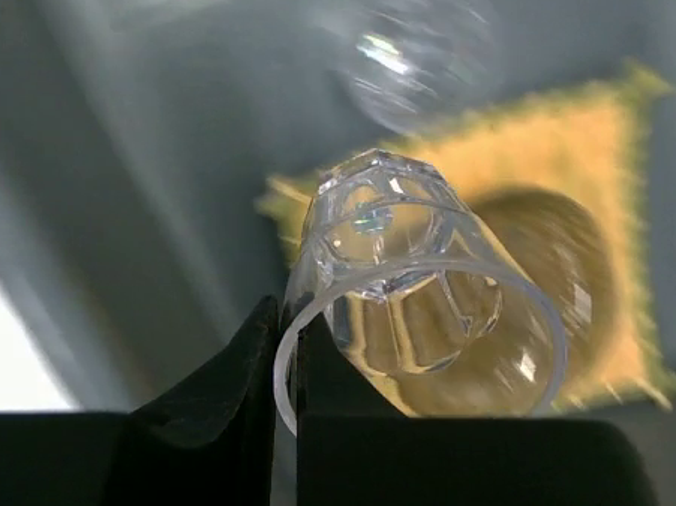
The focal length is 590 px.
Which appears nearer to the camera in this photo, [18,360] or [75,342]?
[75,342]

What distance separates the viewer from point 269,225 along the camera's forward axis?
32.2 cm

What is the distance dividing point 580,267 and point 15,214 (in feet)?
0.98

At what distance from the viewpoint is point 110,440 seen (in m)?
0.03

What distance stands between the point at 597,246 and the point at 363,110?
15.9cm

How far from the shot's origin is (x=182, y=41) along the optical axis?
0.28 m

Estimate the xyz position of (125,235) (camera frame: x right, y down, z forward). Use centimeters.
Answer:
(-8.9, -0.7, 24.3)

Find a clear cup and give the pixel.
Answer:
[421, 283]

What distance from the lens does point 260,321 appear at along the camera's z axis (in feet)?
0.40

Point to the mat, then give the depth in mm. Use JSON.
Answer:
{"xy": [571, 148], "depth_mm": 335}

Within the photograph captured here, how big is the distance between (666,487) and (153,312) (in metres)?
0.31

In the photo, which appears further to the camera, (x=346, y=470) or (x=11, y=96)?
(x=11, y=96)

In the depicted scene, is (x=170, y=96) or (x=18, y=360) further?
(x=18, y=360)

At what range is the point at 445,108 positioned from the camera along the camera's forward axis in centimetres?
31.8

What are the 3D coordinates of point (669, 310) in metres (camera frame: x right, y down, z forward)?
(0.219, 0.038, 0.397)

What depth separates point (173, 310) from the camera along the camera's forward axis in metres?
0.27

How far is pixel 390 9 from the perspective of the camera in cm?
29.5

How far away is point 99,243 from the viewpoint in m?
0.21

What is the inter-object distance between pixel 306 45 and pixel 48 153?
14.4 cm
